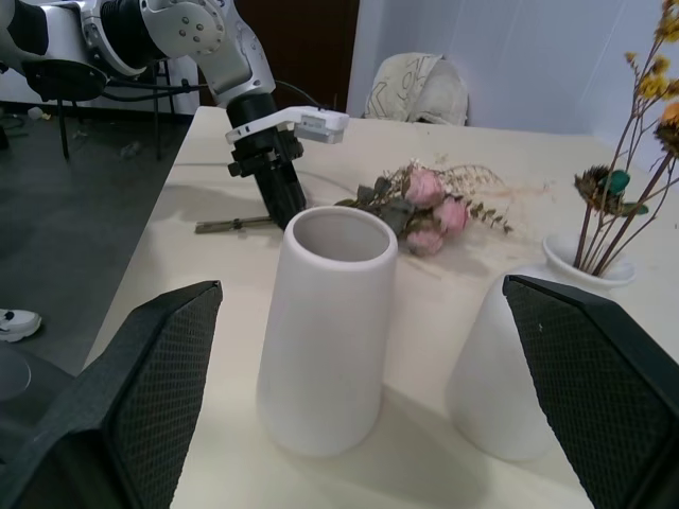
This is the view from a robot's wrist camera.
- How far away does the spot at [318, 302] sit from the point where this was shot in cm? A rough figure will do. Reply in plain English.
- The spot at [318, 302] lies at roughly 20 cm from the camera.
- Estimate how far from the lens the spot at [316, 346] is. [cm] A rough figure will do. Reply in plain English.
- Seen from the camera, the spot at [316, 346] lies at a depth of 21 cm.
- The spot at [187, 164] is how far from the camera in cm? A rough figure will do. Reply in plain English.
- The distance from the camera to the spot at [187, 164] is 55 cm.
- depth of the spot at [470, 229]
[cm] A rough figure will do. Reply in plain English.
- Relative to the camera, the spot at [470, 229] sits at a depth of 50 cm.
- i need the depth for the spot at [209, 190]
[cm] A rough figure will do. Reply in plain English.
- The distance between the camera and the spot at [209, 190] comes out to 51 cm.
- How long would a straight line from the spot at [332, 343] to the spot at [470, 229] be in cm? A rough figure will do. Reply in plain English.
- The spot at [332, 343] and the spot at [470, 229] are 34 cm apart.
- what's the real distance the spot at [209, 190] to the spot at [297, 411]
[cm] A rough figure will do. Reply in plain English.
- The spot at [209, 190] and the spot at [297, 411] are 34 cm apart.
